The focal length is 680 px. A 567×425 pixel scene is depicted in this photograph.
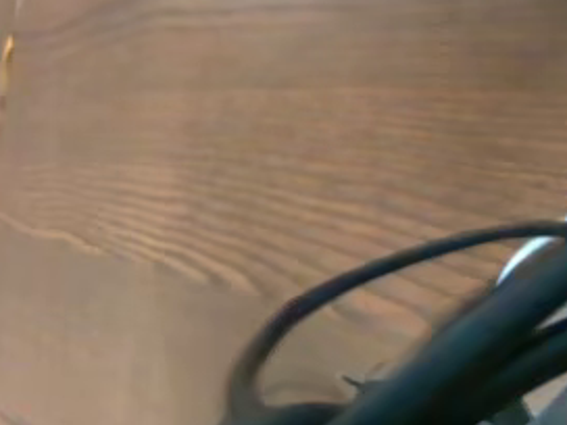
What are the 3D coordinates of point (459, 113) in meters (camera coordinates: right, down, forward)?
(0.095, -0.054, 0.355)

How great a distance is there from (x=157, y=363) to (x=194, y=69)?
231 mm

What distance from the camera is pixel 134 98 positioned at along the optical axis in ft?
2.054

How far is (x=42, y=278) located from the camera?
0.728m

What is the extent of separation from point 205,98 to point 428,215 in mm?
242

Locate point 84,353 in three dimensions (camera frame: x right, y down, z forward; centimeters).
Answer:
(-16.9, 12.4, 64.5)

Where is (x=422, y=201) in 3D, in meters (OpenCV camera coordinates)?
(0.077, -0.006, 0.369)

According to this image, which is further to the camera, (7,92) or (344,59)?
(7,92)

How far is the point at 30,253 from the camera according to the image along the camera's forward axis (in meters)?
0.755

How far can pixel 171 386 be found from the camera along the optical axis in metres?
0.538

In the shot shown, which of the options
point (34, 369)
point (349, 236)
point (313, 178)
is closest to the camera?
point (349, 236)

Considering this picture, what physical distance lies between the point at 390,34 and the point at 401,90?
38mm

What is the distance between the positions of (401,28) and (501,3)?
2.72 inches

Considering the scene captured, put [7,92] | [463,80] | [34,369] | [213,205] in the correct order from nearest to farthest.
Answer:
[463,80] < [213,205] < [34,369] < [7,92]

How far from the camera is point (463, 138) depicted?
352mm

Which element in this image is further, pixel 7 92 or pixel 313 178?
pixel 7 92

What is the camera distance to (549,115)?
0.312m

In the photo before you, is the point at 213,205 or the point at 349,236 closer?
the point at 349,236

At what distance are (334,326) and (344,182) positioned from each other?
0.087 metres

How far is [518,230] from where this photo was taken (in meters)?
0.321

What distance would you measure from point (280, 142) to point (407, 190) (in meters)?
0.119

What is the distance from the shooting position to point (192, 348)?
52.1cm

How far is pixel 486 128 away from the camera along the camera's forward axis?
0.340 meters
